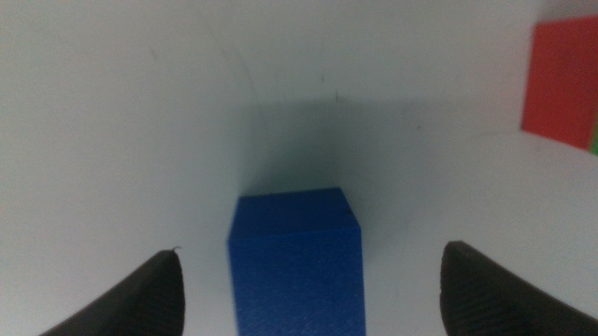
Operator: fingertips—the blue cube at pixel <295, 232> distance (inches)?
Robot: 1.2 inches from the fingertips.
